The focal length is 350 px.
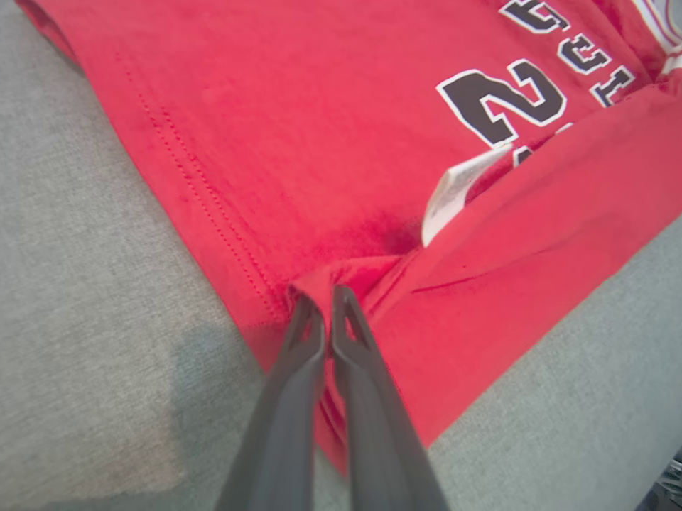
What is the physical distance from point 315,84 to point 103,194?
93mm

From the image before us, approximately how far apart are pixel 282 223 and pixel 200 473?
85 millimetres

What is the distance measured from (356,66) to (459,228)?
0.089 meters

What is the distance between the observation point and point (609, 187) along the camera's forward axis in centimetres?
17.7

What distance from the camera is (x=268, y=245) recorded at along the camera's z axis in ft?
0.409

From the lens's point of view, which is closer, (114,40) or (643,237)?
(114,40)

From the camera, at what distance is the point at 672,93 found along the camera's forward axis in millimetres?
202

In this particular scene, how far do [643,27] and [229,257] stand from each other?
0.322 meters

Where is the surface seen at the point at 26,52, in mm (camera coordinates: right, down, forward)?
(-118, -77, 121)

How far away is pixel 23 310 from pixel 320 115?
0.405ft

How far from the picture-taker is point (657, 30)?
9.29 inches

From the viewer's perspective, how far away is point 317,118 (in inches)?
5.66

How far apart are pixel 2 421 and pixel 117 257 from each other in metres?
0.055

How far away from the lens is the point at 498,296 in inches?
5.88

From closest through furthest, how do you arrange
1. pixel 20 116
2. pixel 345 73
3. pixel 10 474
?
pixel 10 474, pixel 20 116, pixel 345 73

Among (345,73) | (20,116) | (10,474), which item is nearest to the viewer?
(10,474)

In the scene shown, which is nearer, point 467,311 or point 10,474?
point 10,474

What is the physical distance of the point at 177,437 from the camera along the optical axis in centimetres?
10.7

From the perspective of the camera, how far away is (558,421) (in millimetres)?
159

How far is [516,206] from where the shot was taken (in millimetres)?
153

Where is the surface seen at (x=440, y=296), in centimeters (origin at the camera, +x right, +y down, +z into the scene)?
(3.9, 1.6, 13.9)

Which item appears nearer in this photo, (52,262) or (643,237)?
(52,262)

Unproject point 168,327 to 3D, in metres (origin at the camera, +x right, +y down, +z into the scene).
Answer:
(-0.056, 0.023, 0.112)
